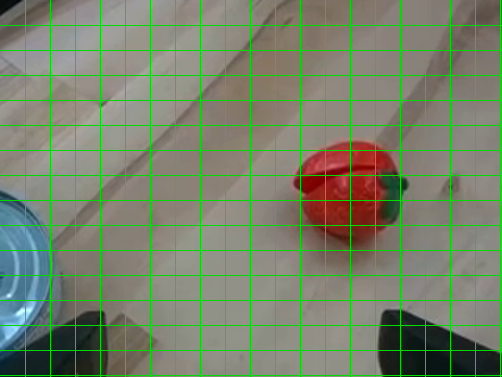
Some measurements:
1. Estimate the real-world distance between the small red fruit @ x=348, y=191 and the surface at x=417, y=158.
8.0 centimetres
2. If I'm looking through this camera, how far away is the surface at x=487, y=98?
35.3 centimetres
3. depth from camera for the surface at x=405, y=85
35.1 centimetres
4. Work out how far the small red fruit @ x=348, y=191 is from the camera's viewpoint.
25.9 centimetres
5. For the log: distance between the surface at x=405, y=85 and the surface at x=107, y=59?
17.8 centimetres
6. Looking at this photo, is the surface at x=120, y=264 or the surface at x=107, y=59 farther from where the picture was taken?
the surface at x=107, y=59
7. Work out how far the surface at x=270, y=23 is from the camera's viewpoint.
36.6 centimetres
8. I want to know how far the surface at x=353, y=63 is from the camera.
35.5 centimetres
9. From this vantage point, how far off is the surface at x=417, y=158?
32.0 centimetres
